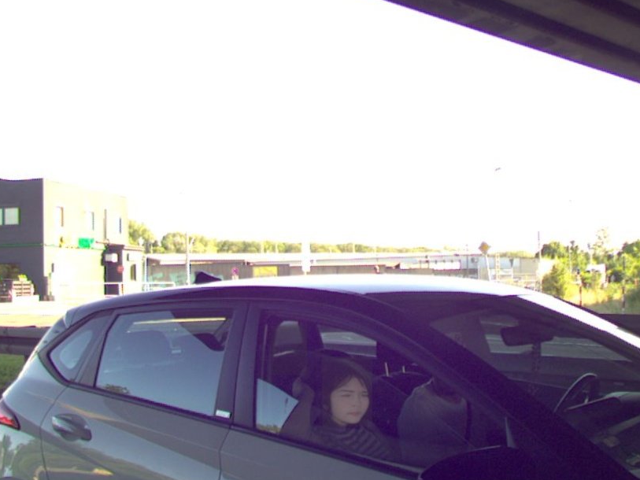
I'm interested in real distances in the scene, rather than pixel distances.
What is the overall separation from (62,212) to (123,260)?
6439 mm

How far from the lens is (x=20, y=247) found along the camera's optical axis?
4748cm

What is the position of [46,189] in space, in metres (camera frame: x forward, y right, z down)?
(47.75, -16.87, -3.03)

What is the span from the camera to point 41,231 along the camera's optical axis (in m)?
47.2

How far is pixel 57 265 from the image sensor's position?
4849 centimetres

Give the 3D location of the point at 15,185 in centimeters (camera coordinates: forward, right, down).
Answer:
(4781, -1879, -323)

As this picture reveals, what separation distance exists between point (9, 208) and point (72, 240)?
4361 mm

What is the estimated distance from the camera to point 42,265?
47181mm

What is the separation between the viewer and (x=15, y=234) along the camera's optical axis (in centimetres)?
4790

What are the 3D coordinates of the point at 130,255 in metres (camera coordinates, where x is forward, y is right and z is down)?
(55.10, -13.51, 1.11)

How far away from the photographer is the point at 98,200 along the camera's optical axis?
53401 mm

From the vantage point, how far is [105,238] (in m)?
54.1

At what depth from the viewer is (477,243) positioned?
3078 centimetres

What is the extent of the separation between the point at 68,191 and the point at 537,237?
29130mm

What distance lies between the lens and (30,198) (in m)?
47.5

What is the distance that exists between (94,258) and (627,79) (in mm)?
43301

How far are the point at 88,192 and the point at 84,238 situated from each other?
3032 mm

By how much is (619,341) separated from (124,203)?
5662 centimetres
